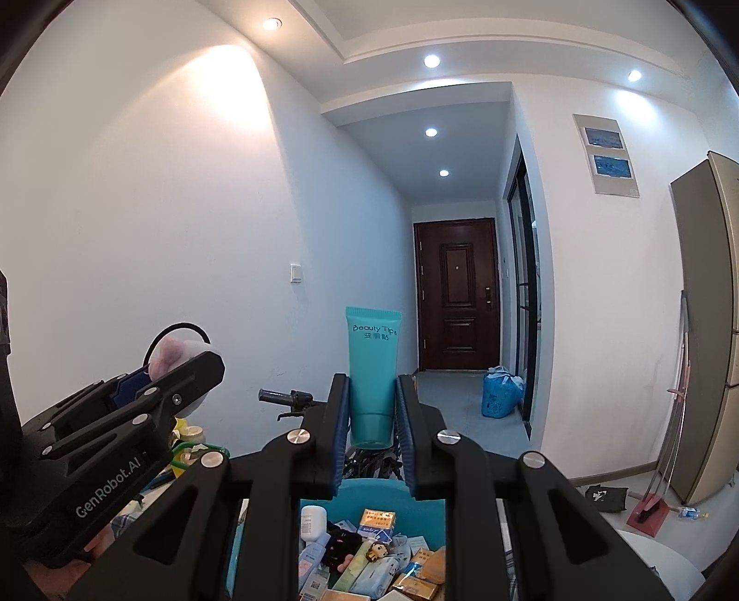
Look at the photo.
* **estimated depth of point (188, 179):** 763 millimeters.
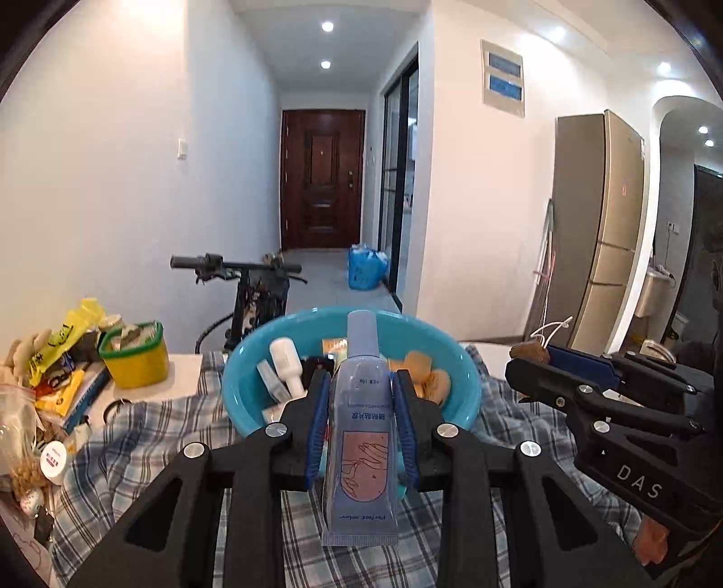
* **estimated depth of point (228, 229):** 1735 millimeters.
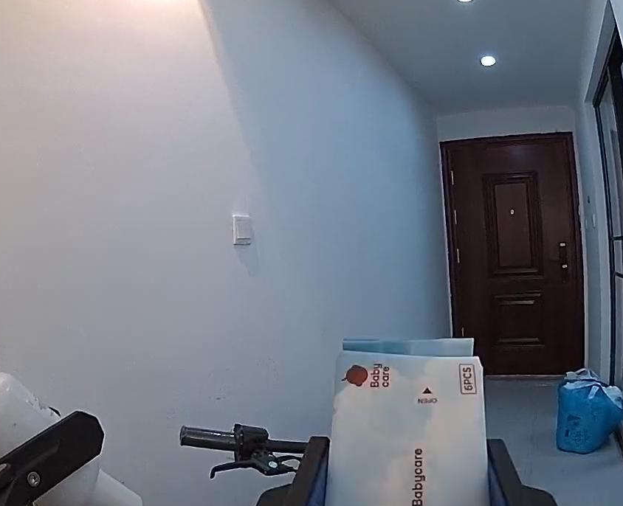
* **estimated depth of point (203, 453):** 1122 millimeters.
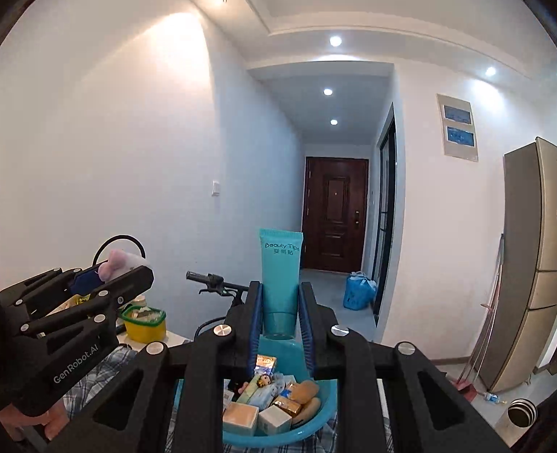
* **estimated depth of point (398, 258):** 1367 millimeters.
